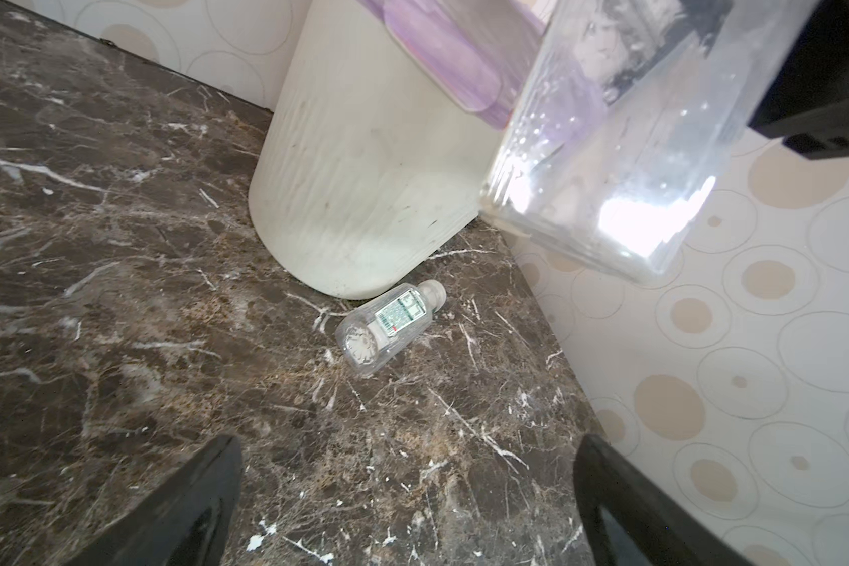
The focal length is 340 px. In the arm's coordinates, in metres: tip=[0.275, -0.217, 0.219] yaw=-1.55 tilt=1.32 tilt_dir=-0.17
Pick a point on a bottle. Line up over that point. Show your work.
Bottle: at (381, 326)
Where the gripper would land: (201, 557)
Offset right in the image ≈ 0.084 m
Offset up in the image ≈ 0.163 m
Image right, in the arm's axes = (cos(yaw), sin(yaw)) = (cos(-1.55), sin(-1.55)) = (0.021, -1.000)
Image up, in the arm's axes = (-sin(yaw), cos(yaw)) = (1.000, 0.021)
Move = offset right × image right + offset up × image up = 0.084 × (0.021, -1.000) + 0.163 × (1.000, 0.021) = (0.165, -0.081) m
New position = tip + move = (0.275, -0.217) + (0.165, -0.081) = (0.440, -0.298) m
Distance to move = √(0.165² + (-0.081)²) = 0.184 m
Lined up to begin with (within 0.02 m)? 0.184 ≥ 0.02, so no
